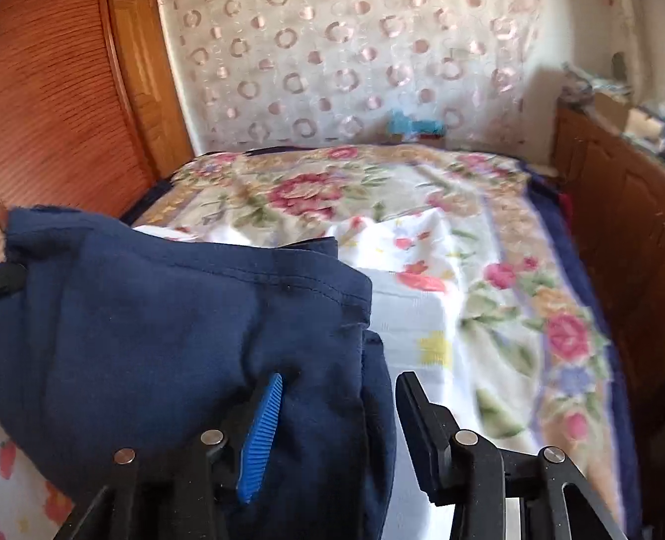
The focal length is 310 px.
Operator: What's the distance from my viewpoint to the spot at pixel (291, 167)?
Robot: Approx. 1.20 metres
Operator: Say the depth of the spot at pixel (328, 100).
Robot: Approx. 1.67 metres
Operator: Tell me how far into the scene the spot at pixel (392, 52) sits, measured from the camera.
Robot: Approx. 1.40 metres
Operator: is the spot at pixel (182, 95) behind the spot at pixel (131, 367) depth-wise
(Y/N)
Robot: Y
Operator: Please tell me the depth of the spot at pixel (405, 145) as seen from the camera.
Robot: Approx. 1.23 metres
Operator: Please compute the straight-line distance between the spot at pixel (182, 95) and the spot at pixel (117, 374).
Robot: Approx. 2.25 metres
Operator: distance camera the spot at pixel (117, 374)
Robot: Approx. 0.13 metres
